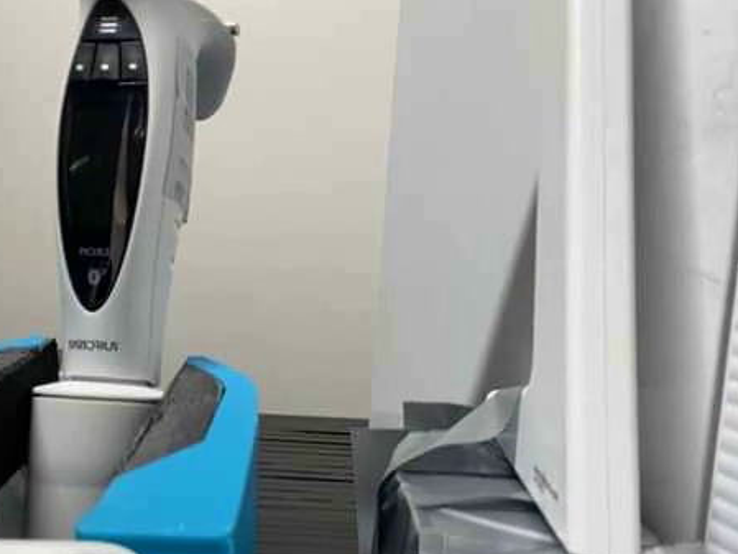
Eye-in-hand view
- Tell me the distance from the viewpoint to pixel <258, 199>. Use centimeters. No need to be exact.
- 91 cm
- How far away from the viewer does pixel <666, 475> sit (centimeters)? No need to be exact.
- 25 cm
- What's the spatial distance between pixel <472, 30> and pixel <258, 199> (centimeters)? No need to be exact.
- 54 cm
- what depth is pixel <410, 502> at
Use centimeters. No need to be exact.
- 24 cm
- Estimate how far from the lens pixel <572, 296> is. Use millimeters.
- 218 mm
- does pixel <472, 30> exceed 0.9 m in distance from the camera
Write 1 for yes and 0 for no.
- 0
